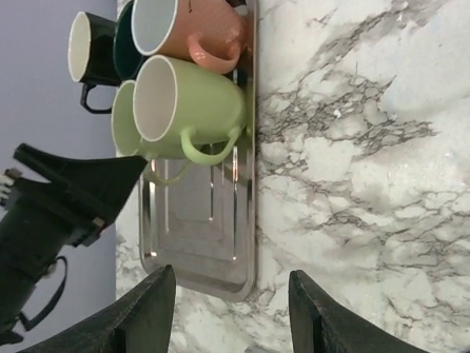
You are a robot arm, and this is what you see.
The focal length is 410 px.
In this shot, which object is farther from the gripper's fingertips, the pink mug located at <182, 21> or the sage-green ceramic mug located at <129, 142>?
sage-green ceramic mug
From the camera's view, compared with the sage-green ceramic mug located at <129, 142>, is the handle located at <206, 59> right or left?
right
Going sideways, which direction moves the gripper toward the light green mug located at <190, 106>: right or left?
left
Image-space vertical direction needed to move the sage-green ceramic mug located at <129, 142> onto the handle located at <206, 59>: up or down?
up
